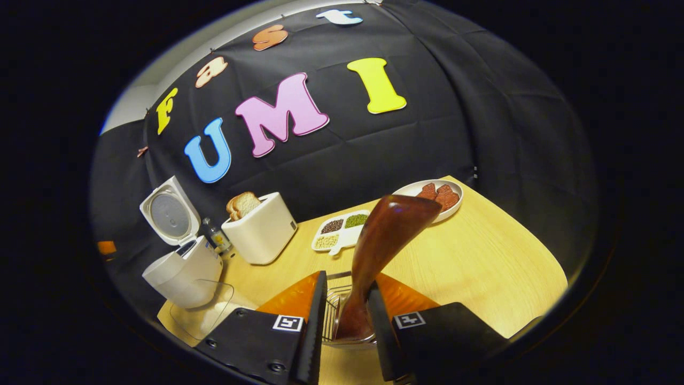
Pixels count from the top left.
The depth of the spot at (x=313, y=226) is 56.4cm.
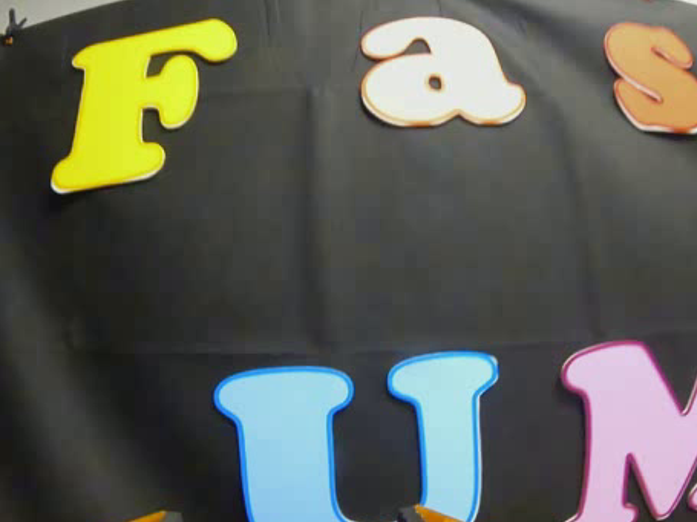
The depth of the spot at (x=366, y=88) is 63.1cm.
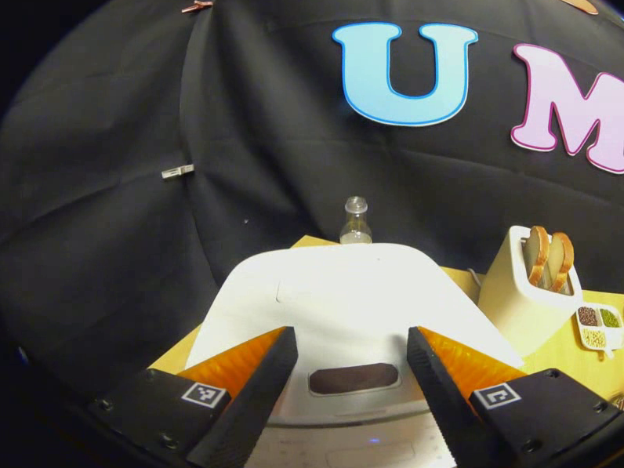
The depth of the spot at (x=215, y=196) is 77.8cm.
